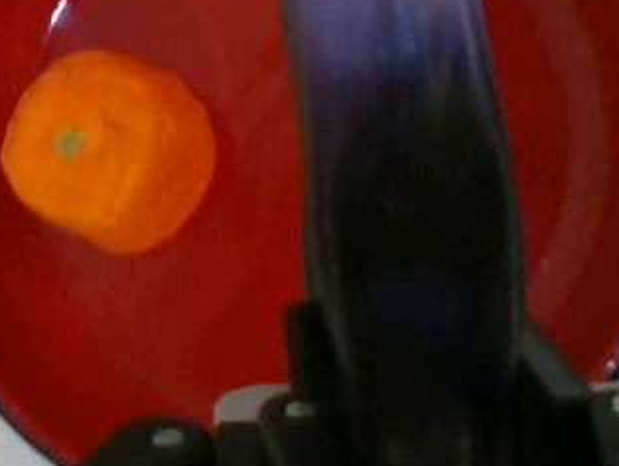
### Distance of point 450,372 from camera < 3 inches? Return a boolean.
false

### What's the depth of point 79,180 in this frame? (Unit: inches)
That's 13.8 inches.

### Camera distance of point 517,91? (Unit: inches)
The camera is 15.2 inches from point 517,91.

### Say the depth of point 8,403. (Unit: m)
Around 0.379 meters.

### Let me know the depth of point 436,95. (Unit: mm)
The camera is 141 millimeters from point 436,95.

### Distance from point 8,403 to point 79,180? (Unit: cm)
Around 8.1 centimeters, point to point.

